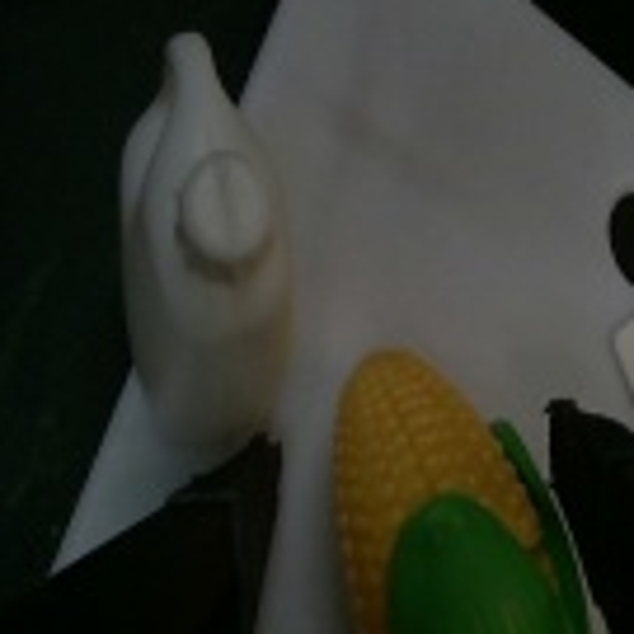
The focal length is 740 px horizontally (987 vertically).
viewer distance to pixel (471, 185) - 179 millimetres
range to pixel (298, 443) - 159 millimetres
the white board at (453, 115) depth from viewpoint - 180 millimetres
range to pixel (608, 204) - 188 millimetres
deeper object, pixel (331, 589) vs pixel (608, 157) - pixel (608, 157)
